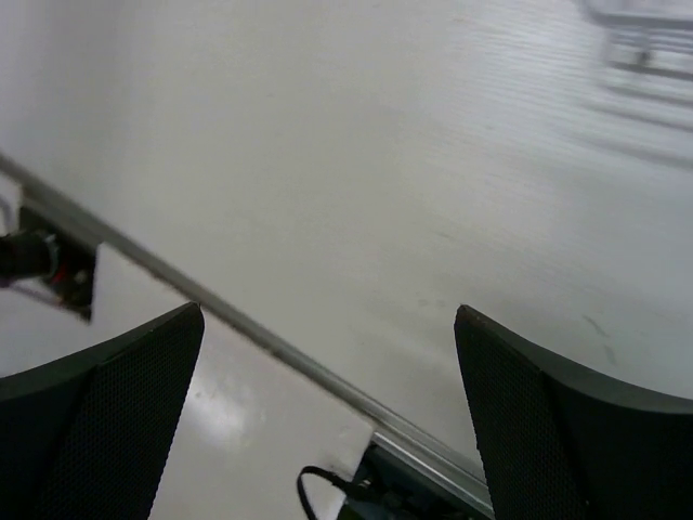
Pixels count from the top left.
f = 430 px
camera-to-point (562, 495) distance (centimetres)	7.6
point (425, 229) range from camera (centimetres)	32.3
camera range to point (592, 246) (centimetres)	27.0
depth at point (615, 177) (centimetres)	25.8
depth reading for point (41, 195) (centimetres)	59.6
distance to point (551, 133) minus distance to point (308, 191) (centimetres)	-9.8
